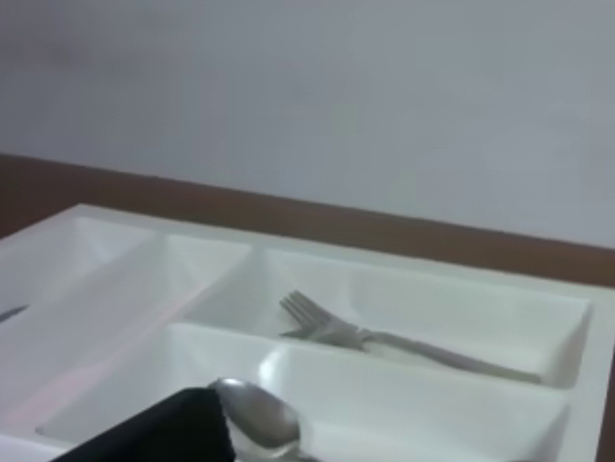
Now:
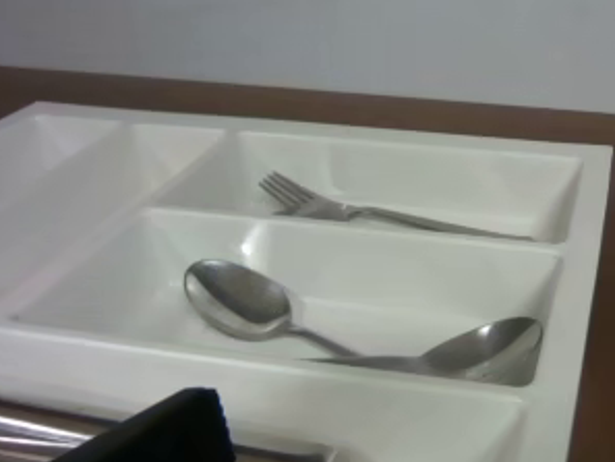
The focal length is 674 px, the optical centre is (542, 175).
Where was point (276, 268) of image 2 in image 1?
[291, 392]
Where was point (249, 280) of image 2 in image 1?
[264, 402]
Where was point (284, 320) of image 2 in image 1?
[293, 446]
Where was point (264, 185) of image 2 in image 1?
[284, 303]
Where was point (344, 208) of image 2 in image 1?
[359, 331]
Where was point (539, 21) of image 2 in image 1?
[557, 159]
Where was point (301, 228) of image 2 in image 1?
[321, 355]
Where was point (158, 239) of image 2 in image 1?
[181, 354]
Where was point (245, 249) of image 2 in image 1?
[263, 371]
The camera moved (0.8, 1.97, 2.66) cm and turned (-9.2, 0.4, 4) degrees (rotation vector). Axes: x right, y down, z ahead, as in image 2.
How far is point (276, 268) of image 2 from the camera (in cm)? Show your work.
Same point in image 1: (291, 392)
Lens distortion: small
With the camera's turn undone = (291, 392) rotated by (9.2, -0.4, -4) degrees = (307, 294)
Parallax in x = 307 - 276 = 31 px
Pixels from centre = 307 - 542 = -235 px
Depth = (focal length * move right - pixels from centre * move ahead) / parallax = (674 * 0.8 - (-235) * 2.66) / 31 = (539.2 - (-625.1)) / 31 = 1164.3 / 31 = 37.6 cm
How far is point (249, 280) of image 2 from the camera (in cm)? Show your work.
Same point in image 1: (264, 402)
Lens distortion: small
With the camera's turn undone = (264, 402) rotated by (9.2, -0.4, -4) degrees = (282, 305)
Parallax in x = 282 - 249 = 33 px
Pixels from centre = 282 - 542 = -260 px
Depth = (focal length * move right - pixels from centre * move ahead) / parallax = (674 * 0.8 - (-260) * 2.66) / 33 = (539.2 - (-691.6)) / 33 = 1230.8 / 33 = 37.3 cm
